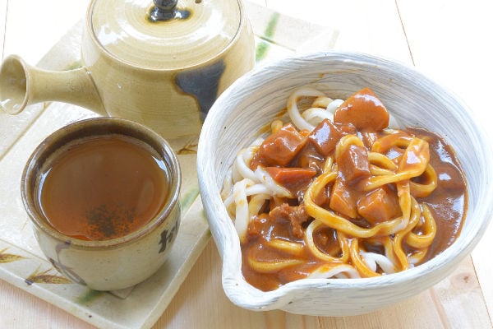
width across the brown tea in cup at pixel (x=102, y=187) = 7 cm.
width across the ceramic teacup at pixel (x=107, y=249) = 9 cm.
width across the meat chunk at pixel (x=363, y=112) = 3 cm.
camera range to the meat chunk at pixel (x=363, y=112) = 54 cm.
